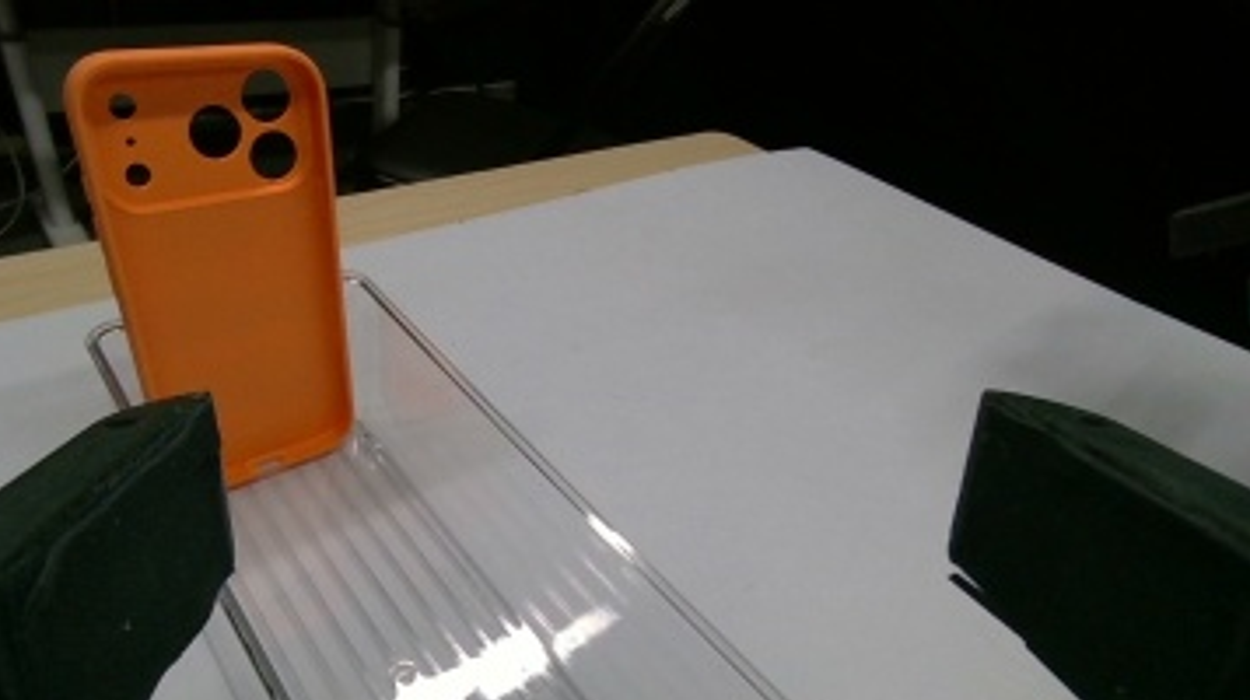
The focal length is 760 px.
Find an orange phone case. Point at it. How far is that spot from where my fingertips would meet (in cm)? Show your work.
Where the fingertips would meet: at (609, 433), depth ~ 11.2 cm
Orange phone case: at (211, 215), depth ~ 24.9 cm
Ahead = object depth - fingertip depth = 24.9 - 11.2 = 13.7 cm
Right of the fingertips ~ -11.9 cm
Down from the fingertips ~ -7.0 cm
Straight-line distance = sqrt(ahead**2 + right**2 + down**2) = sqrt(13.7**2 + (-11.9)**2 + (-7.0)**2) = 19.4 cm
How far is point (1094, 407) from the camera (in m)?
0.439
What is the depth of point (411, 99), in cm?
224.2
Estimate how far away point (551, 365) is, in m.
0.392
